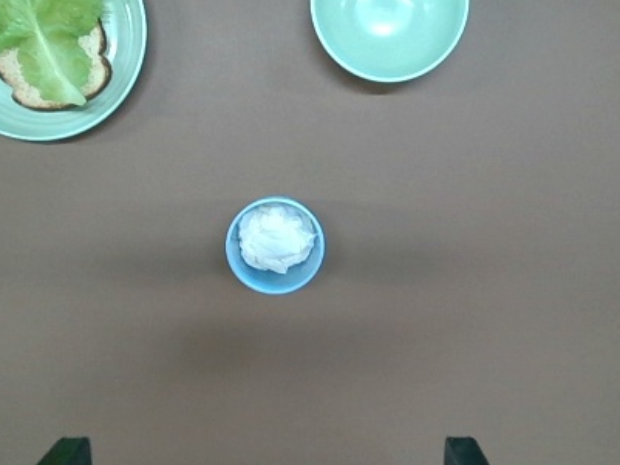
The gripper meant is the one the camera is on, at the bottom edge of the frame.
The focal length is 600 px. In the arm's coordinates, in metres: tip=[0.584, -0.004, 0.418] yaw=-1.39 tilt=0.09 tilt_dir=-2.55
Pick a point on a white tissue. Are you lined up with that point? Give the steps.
White tissue: pixel (277, 234)
Going straight down, the gripper lands at: (281, 227)
Offset right in the image ≈ -0.003 m
Offset up in the image ≈ -0.007 m
Image right, in the arm's axes = (cos(yaw), sin(yaw)) = (cos(-1.39), sin(-1.39)) = (0.180, -0.984)
Image up, in the arm's axes = (-sin(yaw), cos(yaw)) = (0.984, 0.180)
Move = offset right * image right + offset up * image up = -0.003 * (0.180, -0.984) + (-0.007) * (0.984, 0.180) = (-0.007, 0.002) m
New position = tip + move = (0.584, -0.004) + (-0.007, 0.002) = (0.577, -0.002) m
Length of the move = sqrt((-0.007)^2 + 0.002^2) = 0.007 m
Lined up (within 0.02 m)? 0.007 < 0.02, so yes
